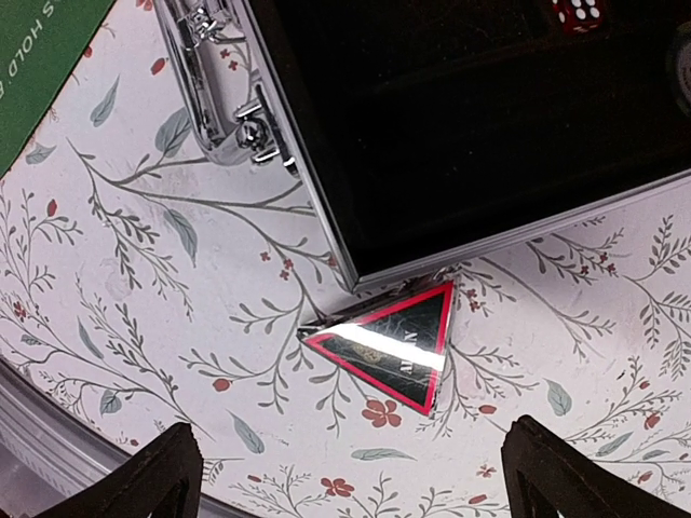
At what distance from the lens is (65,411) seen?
0.203m

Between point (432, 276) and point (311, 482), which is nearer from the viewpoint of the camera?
point (432, 276)

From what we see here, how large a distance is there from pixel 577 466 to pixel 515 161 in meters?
0.093

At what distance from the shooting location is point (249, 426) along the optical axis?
6.72 inches

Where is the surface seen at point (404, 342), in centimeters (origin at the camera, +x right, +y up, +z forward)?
(2.1, -3.2, 13.4)

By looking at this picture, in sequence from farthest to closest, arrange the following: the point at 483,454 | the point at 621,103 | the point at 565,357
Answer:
the point at 483,454 > the point at 565,357 > the point at 621,103

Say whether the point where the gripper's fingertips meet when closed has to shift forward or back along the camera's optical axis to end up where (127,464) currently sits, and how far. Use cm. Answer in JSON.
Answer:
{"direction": "back", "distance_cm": 2.7}

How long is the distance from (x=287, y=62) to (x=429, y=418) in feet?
0.495

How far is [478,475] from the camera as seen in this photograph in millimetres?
162

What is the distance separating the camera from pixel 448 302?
5.02 inches

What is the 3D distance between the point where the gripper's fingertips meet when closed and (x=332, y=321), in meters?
0.059

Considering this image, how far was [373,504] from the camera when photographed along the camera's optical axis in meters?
0.177

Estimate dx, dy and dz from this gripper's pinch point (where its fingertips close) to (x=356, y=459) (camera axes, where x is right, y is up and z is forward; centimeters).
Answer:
(0.3, -5.0, 7.4)

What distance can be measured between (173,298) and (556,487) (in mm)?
161

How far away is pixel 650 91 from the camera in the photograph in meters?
0.095

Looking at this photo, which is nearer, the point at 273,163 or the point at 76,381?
the point at 273,163

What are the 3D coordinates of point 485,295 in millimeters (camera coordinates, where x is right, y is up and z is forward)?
(53, -15, 135)

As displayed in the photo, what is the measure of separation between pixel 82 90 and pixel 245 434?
19.2cm

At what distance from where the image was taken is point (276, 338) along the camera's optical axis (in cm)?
15.3

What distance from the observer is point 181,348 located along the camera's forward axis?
16.3cm

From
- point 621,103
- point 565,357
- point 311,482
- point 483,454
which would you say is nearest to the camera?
point 621,103

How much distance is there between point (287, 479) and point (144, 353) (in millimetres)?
105

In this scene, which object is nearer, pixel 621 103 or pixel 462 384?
pixel 621 103

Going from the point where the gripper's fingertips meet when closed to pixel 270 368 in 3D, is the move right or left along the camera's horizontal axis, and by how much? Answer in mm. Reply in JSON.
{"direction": "left", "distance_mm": 36}

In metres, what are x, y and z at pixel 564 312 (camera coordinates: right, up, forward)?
(0.089, -0.023, 0.132)

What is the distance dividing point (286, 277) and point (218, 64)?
0.089 meters

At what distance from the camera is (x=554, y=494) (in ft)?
0.222
